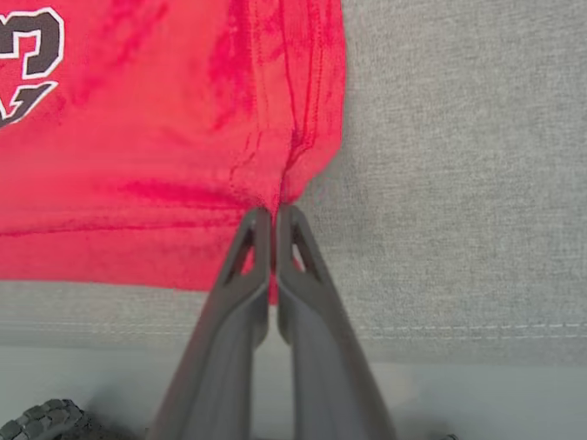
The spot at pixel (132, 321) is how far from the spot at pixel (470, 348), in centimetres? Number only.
18.0
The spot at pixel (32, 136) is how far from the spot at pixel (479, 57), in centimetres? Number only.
22.8
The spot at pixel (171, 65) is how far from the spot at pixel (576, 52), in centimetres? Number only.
18.0
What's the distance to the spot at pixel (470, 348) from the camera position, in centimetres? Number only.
21.0
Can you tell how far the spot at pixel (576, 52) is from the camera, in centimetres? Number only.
17.8
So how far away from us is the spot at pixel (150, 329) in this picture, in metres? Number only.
0.249
